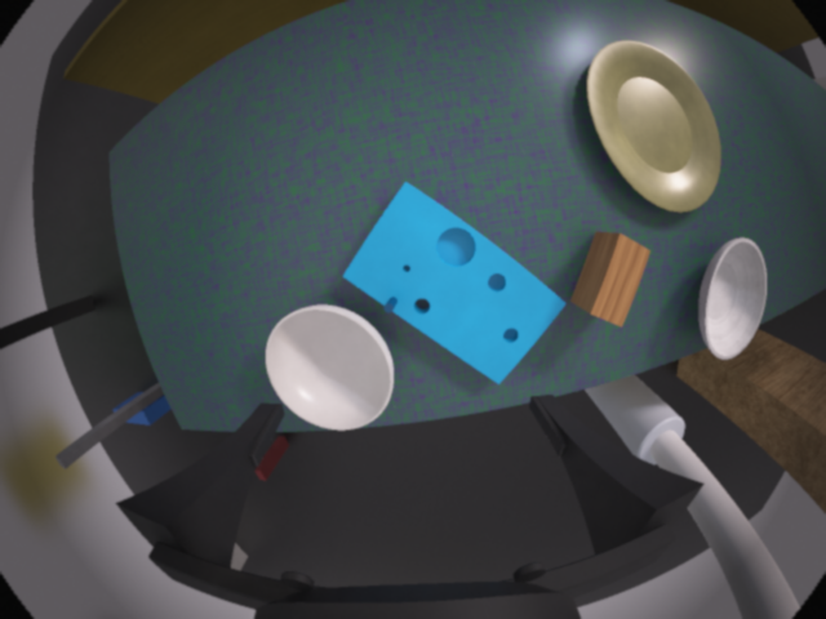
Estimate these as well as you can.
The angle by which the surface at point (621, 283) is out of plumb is 90°.
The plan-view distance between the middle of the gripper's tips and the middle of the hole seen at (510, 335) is 88 millimetres.
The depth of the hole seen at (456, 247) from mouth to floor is 10 millimetres.
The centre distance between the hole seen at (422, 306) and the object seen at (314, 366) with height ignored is 110 millimetres.
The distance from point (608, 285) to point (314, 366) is 313 millimetres.
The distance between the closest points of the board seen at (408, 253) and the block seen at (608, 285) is 12 millimetres.
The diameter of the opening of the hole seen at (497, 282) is 17 millimetres.
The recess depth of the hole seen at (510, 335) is 10 millimetres.
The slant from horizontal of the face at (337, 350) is 0°.
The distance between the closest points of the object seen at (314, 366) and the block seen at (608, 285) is 187 millimetres.
